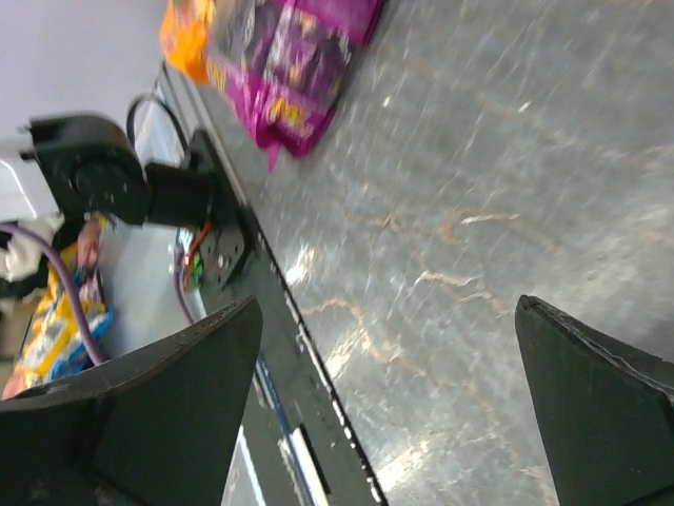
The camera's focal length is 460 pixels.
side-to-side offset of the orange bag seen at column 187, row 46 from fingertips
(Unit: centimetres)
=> left by 18
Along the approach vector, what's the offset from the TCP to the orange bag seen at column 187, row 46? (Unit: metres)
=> 0.31
